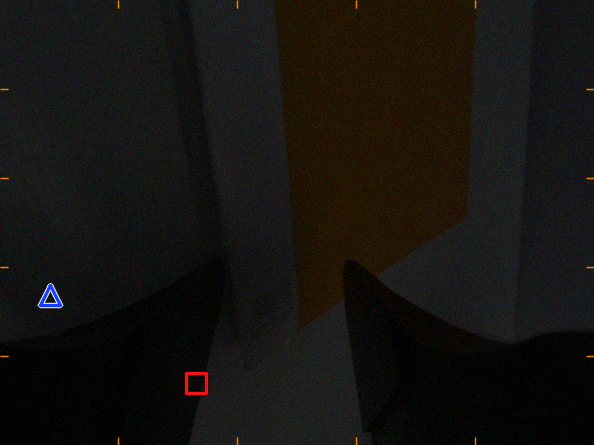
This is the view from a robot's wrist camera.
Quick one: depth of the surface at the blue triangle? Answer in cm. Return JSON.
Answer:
{"result_cm": 11.1}
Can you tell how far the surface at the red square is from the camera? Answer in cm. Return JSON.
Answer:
{"result_cm": 11.4}
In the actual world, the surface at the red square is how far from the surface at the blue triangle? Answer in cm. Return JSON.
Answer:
{"result_cm": 5.3}
